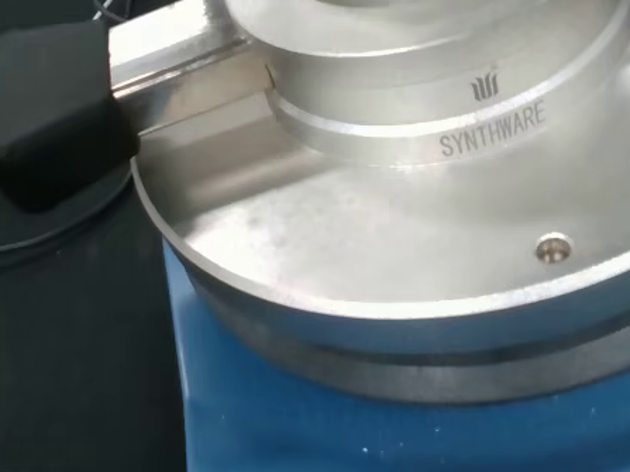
**Question:** Pick the farther one: point [81, 307] or point [522, 292].
**Answer:** point [81, 307]

**Question:** Depth check: is point [289, 295] in front of point [97, 195] from the camera's point of view? Write 1 for yes and 0 for no.
**Answer:** 1

**Question:** What depth would a depth sensor at the camera report for point [444, 110]?
**Answer:** around 15.3 cm

**Question:** what is distance of point [598, 23] to the camera
**Answer:** around 15.5 cm

**Question:** Is point [409, 217] less than 30 cm from the camera? Write 1 for yes and 0 for no.
**Answer:** 1

**Question:** Point [81, 307] is how far from point [444, 110]?
**Answer:** around 17.9 cm

**Question:** Measure how far point [598, 23] and point [522, 292] are from each other.
**Answer:** around 5.2 cm

